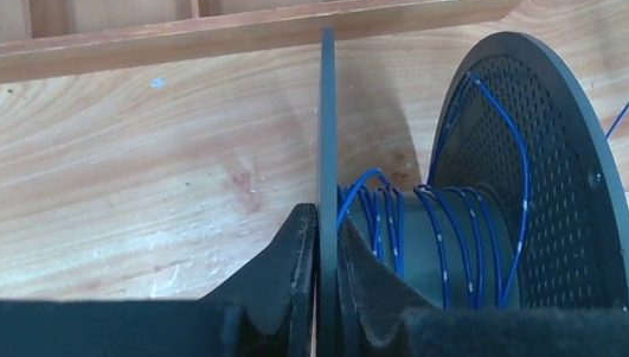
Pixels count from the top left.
Tell me the distance from the camera to the spot at (417, 159). Round it.
=> 30 cm.
The spot at (417, 159) to the spot at (82, 133), how far? Round it.
=> 20 cm.
Can you tell me whether the spot at (82, 133) or the spot at (513, 119) is closer to the camera?
=> The spot at (513, 119).
